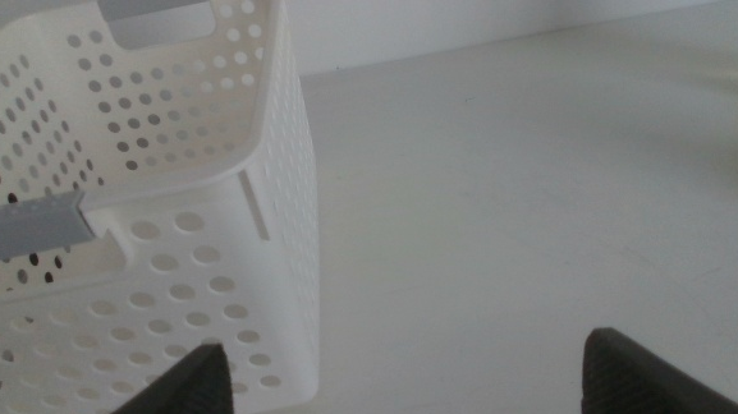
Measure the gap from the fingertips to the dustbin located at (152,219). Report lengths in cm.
About 11.5 cm from the dustbin located at (152,219).

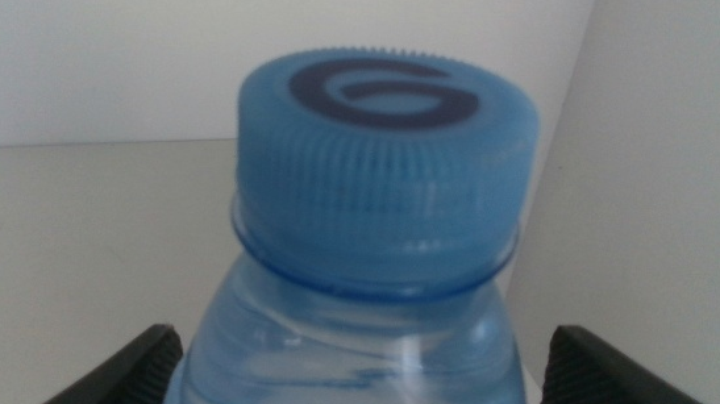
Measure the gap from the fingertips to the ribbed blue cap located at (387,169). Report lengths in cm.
About 28.6 cm from the ribbed blue cap located at (387,169).

